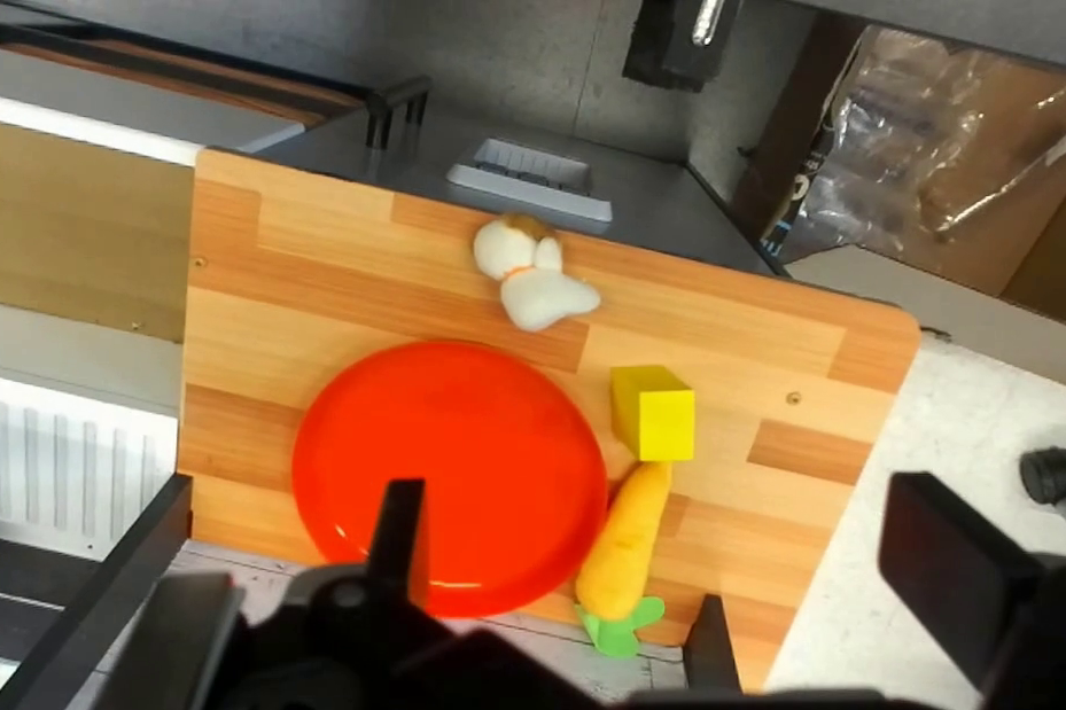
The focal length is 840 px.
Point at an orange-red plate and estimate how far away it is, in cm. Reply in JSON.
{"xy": [459, 447], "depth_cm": 49.5}
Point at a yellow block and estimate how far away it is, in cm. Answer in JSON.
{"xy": [664, 421], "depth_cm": 43.7}
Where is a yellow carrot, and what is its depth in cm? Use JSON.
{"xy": [630, 540], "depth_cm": 49.0}
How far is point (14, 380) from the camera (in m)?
0.500
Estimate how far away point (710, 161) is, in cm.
98.1
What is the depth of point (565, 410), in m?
0.473
